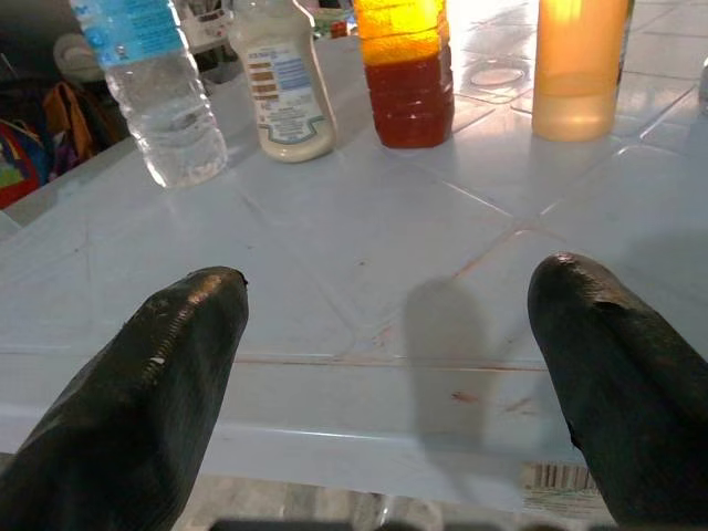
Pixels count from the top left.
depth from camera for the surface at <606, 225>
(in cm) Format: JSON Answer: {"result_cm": 21.3}
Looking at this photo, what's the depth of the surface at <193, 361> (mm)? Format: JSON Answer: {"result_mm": 71}
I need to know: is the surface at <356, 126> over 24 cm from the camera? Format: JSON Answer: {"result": true}
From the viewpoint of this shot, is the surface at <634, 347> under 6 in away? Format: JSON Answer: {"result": true}
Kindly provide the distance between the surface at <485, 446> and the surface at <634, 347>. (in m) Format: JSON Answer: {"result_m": 0.085}
